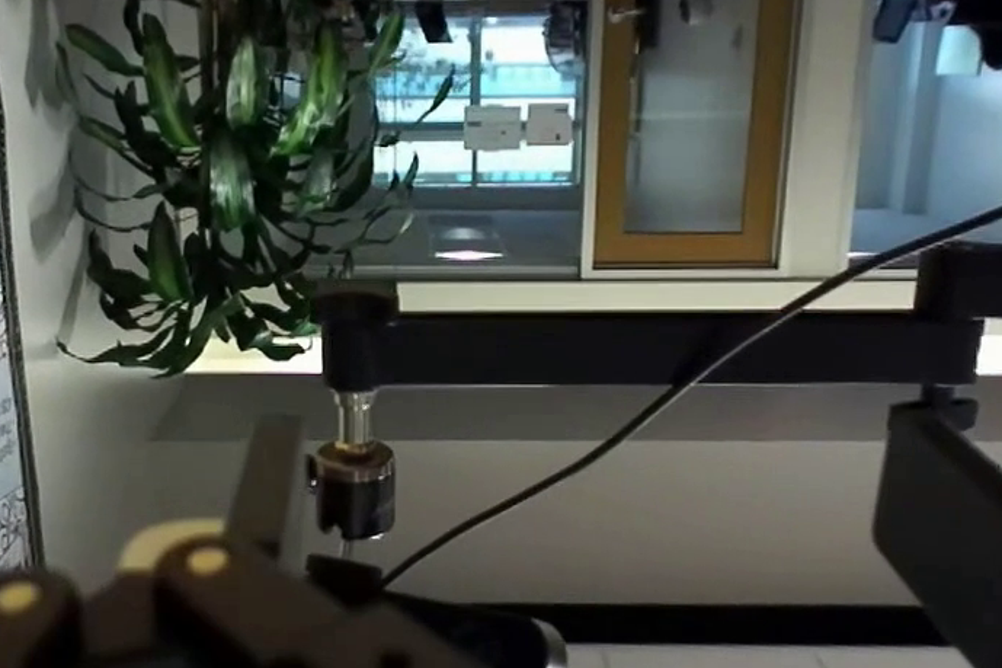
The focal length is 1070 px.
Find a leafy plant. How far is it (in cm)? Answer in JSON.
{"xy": [240, 127], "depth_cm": 225.8}
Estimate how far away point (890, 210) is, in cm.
491.9
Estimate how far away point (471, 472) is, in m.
3.281
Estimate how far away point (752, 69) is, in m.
4.713
